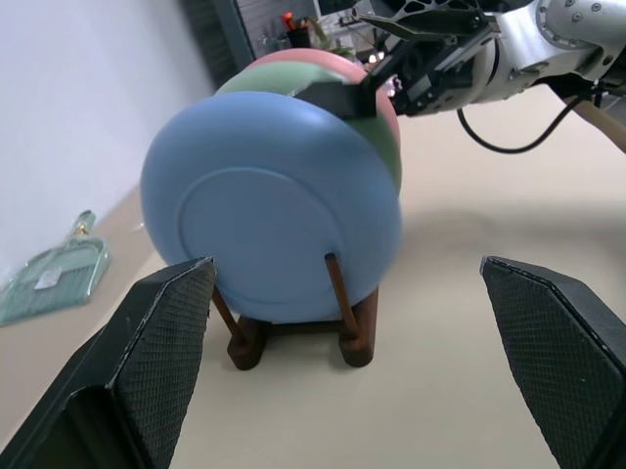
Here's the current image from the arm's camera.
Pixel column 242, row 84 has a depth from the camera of 27.6 cm.
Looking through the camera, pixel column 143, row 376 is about 6.3 cm away.
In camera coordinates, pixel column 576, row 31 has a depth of 26.0 cm.
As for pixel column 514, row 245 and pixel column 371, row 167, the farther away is pixel column 514, row 245.
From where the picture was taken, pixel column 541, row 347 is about 7.5 cm away.
